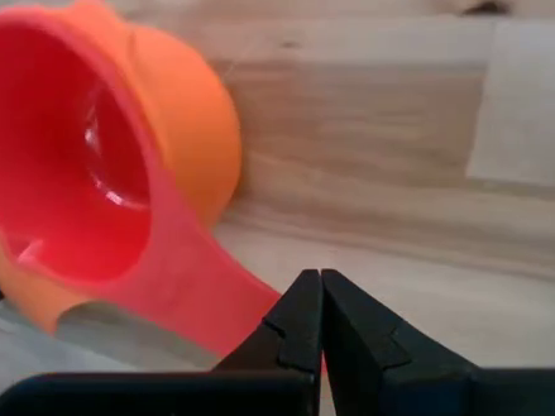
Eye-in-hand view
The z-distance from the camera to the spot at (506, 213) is 125 mm.
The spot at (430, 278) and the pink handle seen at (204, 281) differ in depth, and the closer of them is the pink handle seen at (204, 281).
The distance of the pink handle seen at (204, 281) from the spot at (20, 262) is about 71 mm.
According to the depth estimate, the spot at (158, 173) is 104 mm from the camera.
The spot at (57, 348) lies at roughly 257 mm from the camera.
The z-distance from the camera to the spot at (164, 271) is 115 mm.
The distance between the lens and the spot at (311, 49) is 132 mm.
